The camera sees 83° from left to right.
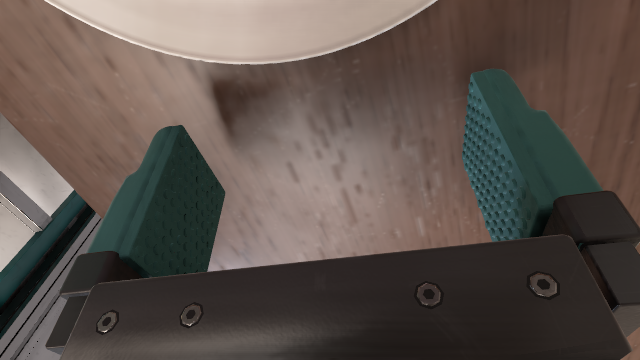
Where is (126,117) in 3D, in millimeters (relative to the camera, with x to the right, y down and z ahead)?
(-83, -27, 155)

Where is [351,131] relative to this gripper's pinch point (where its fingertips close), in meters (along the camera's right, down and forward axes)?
(0.011, -0.007, 0.025)

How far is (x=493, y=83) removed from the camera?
0.335 ft

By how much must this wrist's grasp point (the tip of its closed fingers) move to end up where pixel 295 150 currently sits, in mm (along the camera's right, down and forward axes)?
(-14, 1, 32)

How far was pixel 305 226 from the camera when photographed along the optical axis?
193 mm

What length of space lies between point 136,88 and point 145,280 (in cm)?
10.0

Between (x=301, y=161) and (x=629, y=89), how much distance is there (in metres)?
0.134

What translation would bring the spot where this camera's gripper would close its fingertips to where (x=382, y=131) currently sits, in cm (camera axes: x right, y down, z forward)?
(2.4, -0.7, 2.4)

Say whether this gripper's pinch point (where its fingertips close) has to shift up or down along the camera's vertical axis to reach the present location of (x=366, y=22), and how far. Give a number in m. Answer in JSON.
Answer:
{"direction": "up", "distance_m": 0.034}

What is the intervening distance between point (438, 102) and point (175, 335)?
125 millimetres

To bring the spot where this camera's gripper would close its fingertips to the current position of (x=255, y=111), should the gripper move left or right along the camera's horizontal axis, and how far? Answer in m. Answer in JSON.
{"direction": "left", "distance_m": 0.030}

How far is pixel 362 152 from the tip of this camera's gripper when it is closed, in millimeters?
35

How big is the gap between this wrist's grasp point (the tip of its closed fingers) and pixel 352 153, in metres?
0.034

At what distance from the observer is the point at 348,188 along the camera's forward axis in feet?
0.576

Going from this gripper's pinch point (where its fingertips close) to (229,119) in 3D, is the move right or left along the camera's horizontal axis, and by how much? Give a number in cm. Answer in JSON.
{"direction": "left", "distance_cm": 4.2}

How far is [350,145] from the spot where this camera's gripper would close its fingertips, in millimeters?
31

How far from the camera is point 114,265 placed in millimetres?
89

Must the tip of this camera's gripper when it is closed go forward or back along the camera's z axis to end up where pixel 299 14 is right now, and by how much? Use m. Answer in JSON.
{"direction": "back", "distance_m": 0.018}

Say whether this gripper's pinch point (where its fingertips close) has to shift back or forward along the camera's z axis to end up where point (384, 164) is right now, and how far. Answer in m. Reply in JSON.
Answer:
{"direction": "forward", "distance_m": 0.035}

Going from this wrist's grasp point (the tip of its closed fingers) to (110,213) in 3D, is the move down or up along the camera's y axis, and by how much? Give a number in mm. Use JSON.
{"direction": "down", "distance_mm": 23}
